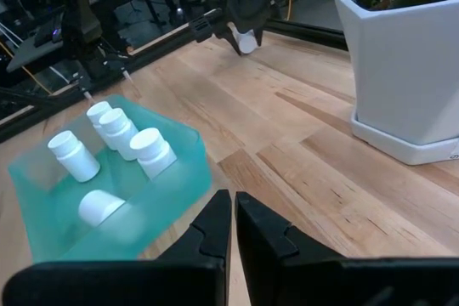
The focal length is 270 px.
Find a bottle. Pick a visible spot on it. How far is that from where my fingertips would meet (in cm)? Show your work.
Where the fingertips would meet: pixel (236, 200), depth ≈ 10.9 cm
Bottle: pixel (75, 157), depth ≈ 37.9 cm
Forward = object depth - fingertip depth = 37.9 - 10.9 = 27.0 cm
Right of the fingertips ≈ -19.8 cm
Down from the fingertips ≈ -1.3 cm
Distance = sqrt(forward^2 + right^2 + down^2) = sqrt(27.0^2 + (-19.8)^2 + (-1.3)^2) = 33.5 cm
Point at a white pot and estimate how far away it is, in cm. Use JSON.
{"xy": [411, 42], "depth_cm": 18.2}
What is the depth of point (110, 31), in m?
1.118
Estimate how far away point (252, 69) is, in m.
0.492
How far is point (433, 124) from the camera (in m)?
0.212
